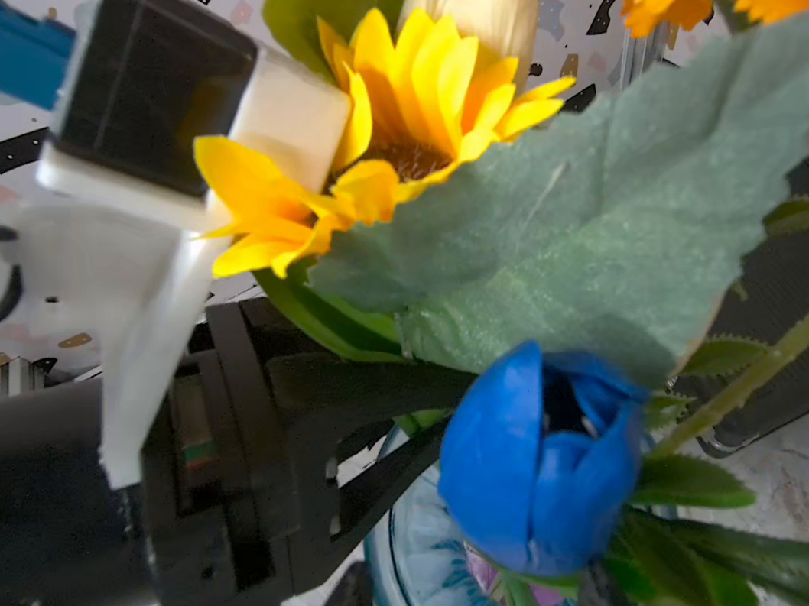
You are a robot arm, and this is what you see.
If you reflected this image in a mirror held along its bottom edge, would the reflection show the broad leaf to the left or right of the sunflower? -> right
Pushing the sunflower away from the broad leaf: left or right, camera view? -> left
